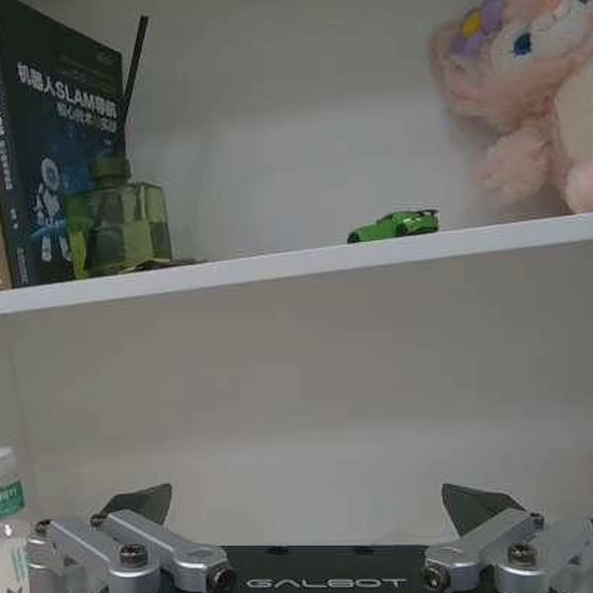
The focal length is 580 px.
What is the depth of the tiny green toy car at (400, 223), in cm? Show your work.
Physical span ≈ 7.3 cm
Edges: (353, 230), (437, 219)
Apparent span = √((437 - 353)² + (230 - 219)²) = 85 px
Depth = focal length × physical span / apparent span = 580 × 7.3 / 85 = 49.8 cm
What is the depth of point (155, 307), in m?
0.699
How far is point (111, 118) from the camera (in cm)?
64.2
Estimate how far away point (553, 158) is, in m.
0.541
